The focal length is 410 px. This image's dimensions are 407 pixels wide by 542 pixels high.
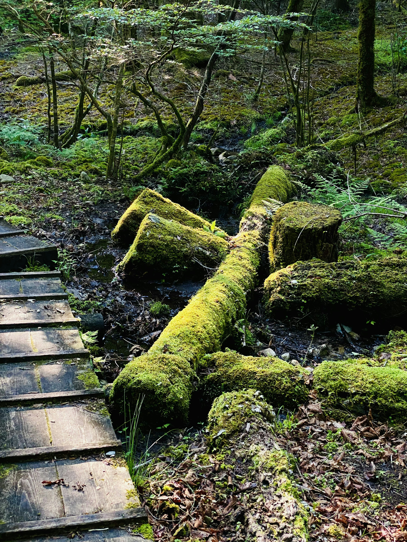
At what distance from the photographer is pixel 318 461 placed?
10.1 ft

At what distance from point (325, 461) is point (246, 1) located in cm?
1224

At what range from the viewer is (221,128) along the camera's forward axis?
13070mm

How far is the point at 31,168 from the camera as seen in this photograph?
31.8 ft

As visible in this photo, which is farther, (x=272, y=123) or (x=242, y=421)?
(x=272, y=123)

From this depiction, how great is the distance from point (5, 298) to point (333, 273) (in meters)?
3.97

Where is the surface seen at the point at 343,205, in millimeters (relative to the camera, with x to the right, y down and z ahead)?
(2301, -1079, 6688)

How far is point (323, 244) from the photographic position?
580 cm

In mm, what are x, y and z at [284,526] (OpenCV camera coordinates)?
(432, 1358, 2166)

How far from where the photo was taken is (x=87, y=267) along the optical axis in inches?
264

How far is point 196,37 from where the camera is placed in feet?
28.0

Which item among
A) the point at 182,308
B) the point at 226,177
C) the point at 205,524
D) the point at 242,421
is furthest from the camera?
the point at 226,177

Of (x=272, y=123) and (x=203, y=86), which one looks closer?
(x=203, y=86)

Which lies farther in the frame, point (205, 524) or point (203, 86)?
point (203, 86)

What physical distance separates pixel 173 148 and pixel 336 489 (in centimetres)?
926

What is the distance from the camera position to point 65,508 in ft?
6.72

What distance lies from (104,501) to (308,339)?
11.5 ft

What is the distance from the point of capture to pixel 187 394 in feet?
11.3

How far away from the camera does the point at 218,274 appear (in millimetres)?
5574

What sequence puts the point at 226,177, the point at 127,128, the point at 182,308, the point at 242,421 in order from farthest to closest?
the point at 127,128 > the point at 226,177 > the point at 182,308 > the point at 242,421

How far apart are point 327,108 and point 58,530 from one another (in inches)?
564

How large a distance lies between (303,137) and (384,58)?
778 cm

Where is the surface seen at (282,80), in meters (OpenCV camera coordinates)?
(3.13, -7.52, 16.12)
